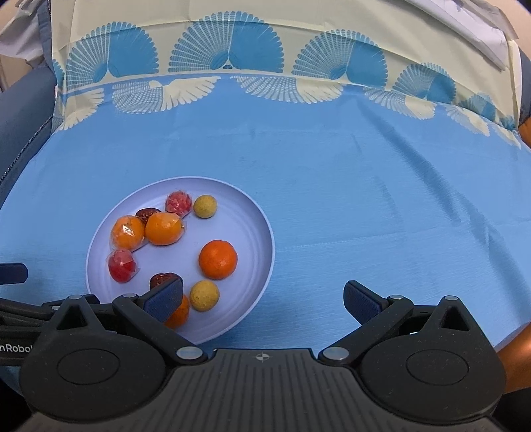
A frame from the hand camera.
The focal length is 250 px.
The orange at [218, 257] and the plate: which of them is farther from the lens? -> The plate.
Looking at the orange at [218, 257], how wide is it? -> Around 1.4 in.
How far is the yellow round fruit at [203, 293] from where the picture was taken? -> Around 8.1 in.
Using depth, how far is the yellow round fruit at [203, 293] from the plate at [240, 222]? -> Around 3.8 in.
